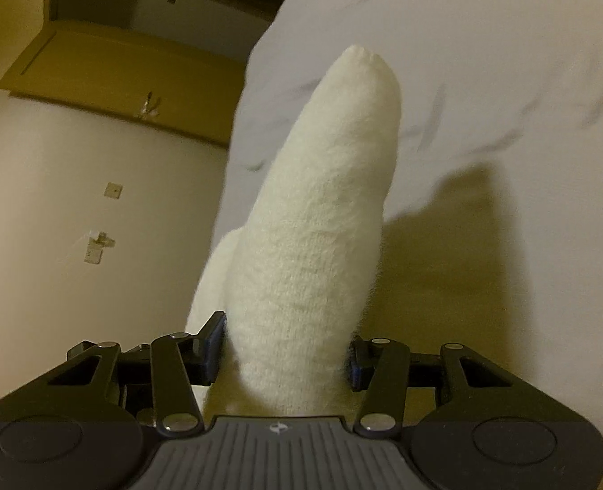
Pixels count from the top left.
The scene depth at the sheet near x=505, y=80 is 24 cm.
The z-distance from the camera to the wooden cabinet near x=127, y=62 is 161 cm.
From the viewpoint of this photo, the beige wall near x=37, y=236 is 126 cm away.
